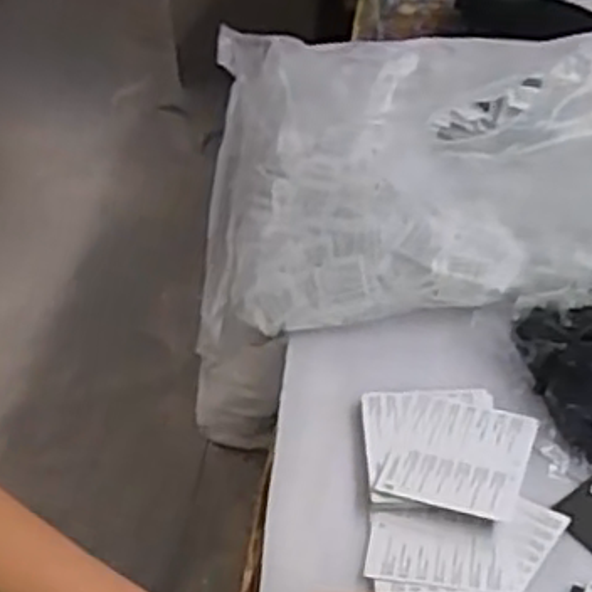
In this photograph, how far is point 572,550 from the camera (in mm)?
631

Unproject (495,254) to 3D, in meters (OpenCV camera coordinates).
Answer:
(0.148, -0.028, 0.766)

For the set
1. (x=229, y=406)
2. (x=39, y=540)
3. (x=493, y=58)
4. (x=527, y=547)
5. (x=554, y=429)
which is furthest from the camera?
(x=229, y=406)

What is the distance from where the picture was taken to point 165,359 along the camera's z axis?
70.35 inches

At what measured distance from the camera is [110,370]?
72.47 inches

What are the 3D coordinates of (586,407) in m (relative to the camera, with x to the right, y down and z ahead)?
(0.198, 0.078, 0.690)

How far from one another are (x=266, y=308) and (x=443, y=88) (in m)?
0.276

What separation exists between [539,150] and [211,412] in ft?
2.947

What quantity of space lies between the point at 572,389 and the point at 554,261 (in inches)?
4.22

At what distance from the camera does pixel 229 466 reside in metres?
1.598

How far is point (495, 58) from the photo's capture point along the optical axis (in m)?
0.934

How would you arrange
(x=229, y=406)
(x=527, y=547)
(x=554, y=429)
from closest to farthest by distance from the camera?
(x=527, y=547), (x=554, y=429), (x=229, y=406)

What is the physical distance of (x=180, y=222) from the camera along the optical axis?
6.912ft

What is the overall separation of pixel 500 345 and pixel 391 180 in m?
0.156

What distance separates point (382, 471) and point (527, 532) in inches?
3.96

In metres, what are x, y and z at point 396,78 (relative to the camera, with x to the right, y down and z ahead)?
(0.086, -0.188, 0.918)

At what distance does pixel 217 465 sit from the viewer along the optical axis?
5.267ft

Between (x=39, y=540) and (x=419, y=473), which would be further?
(x=419, y=473)

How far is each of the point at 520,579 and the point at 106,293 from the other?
1.535 meters

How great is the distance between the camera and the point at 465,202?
781 mm

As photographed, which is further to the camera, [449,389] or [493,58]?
[493,58]

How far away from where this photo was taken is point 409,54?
0.957 m
